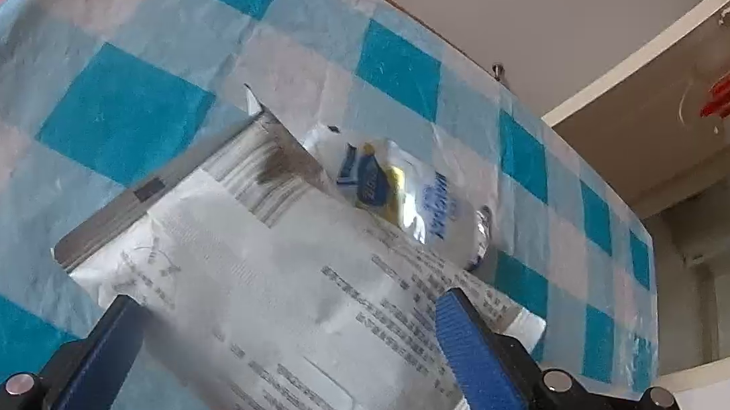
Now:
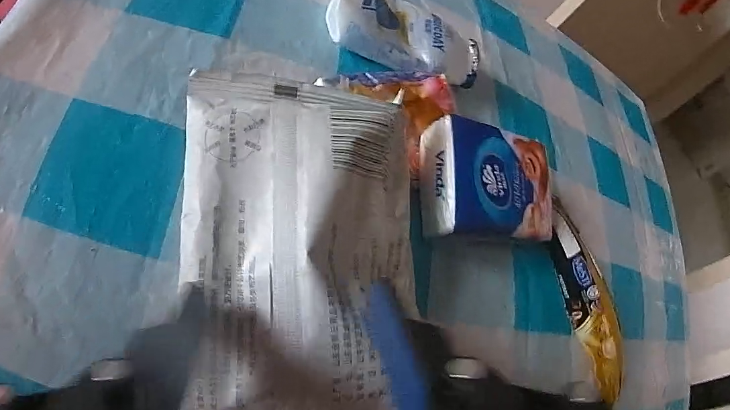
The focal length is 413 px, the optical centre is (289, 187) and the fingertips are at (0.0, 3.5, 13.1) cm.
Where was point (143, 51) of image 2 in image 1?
[47, 210]
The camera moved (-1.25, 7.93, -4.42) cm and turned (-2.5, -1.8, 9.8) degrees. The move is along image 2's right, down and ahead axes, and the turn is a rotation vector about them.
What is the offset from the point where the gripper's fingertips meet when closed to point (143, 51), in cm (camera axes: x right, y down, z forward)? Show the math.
Match in image 1: (47, 210)
Lens distortion: too large to triangulate
Depth by eye ≈ 17.4 cm
Right of the camera ≈ -6.7 cm
Down from the camera ≈ -6.2 cm
Offset = (right, down, depth) - fingertips = (-6.7, -6.2, 17.4) - (0.0, 3.5, 13.1) = (-6.7, -9.7, 4.3) cm
Would closing now pinch that exact spot? no
